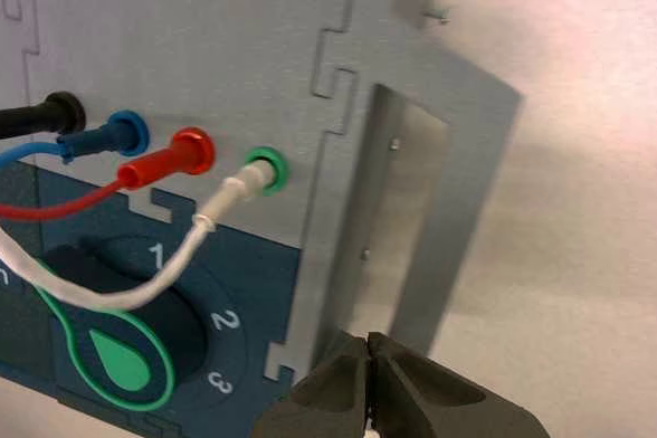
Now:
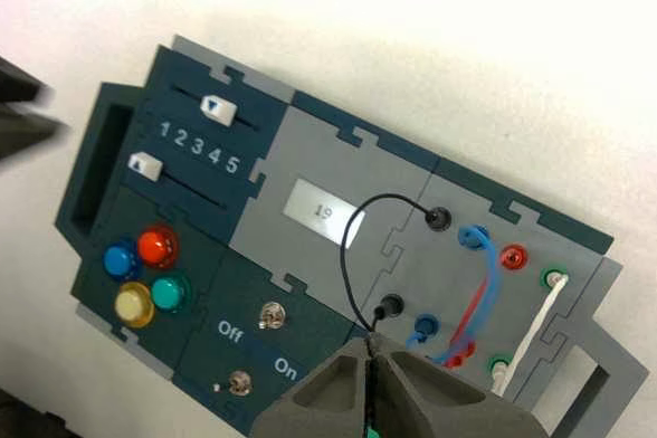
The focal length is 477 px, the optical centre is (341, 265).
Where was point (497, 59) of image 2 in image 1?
out of view
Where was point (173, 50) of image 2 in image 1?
out of view
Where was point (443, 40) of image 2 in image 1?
out of view
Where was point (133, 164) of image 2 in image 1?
out of view
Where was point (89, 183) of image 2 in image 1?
out of view
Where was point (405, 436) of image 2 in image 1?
on the gripper
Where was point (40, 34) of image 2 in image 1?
out of view
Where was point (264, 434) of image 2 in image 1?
on the gripper
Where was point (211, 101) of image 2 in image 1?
out of view
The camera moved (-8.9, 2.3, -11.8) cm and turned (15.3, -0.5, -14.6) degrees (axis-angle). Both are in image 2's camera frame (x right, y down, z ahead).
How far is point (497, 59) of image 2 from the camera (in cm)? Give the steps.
In image 1: out of view, so can't triangulate
Depth ≈ 33.1 cm
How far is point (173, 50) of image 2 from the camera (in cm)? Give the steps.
In image 1: out of view, so can't triangulate
Depth ≈ 31.8 cm
